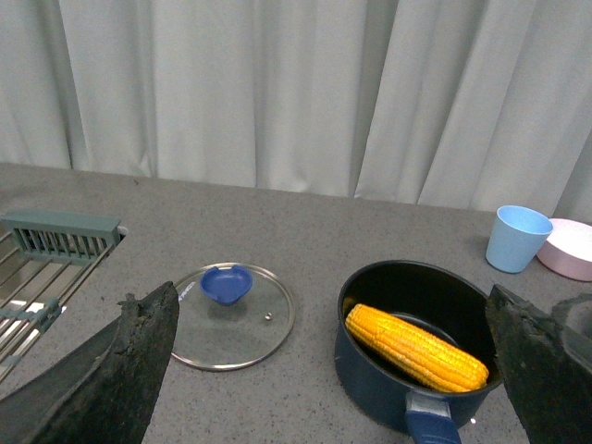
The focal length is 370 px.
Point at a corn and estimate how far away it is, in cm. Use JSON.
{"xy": [440, 365], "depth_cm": 33.7}
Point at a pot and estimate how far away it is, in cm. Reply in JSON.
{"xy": [435, 300], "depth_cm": 43.7}
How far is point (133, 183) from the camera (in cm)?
73.3
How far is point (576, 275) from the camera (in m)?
0.559
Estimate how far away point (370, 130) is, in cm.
63.9
